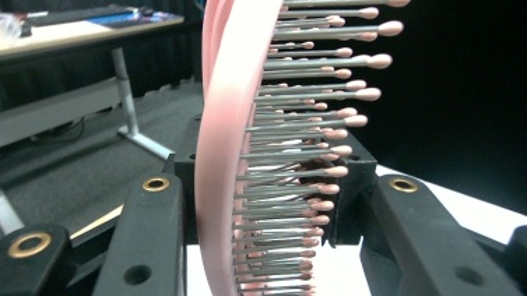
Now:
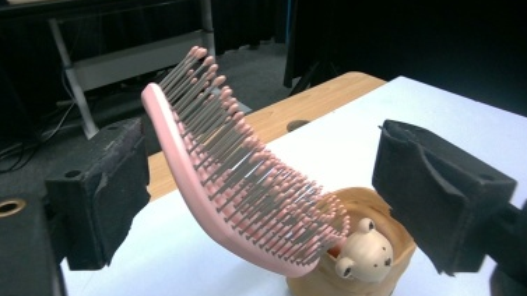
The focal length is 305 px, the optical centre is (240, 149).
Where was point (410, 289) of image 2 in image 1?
out of view
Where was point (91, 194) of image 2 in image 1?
on the gripper
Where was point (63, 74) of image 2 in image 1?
out of view
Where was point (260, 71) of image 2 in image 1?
[183, 111]
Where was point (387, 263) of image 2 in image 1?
out of view
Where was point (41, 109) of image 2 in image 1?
out of view
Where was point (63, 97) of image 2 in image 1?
out of view
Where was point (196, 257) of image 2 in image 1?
out of view
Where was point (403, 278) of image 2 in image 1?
out of view
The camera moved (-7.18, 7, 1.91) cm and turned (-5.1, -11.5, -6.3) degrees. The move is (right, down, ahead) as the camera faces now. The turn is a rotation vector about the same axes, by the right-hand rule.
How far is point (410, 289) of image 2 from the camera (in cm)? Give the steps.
Match in image 1: out of view, so can't triangulate
Estimated depth ≈ 24.7 cm
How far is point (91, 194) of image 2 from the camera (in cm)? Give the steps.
Match in image 1: it moves with the camera, so can't triangulate
Estimated depth ≈ 7.0 cm
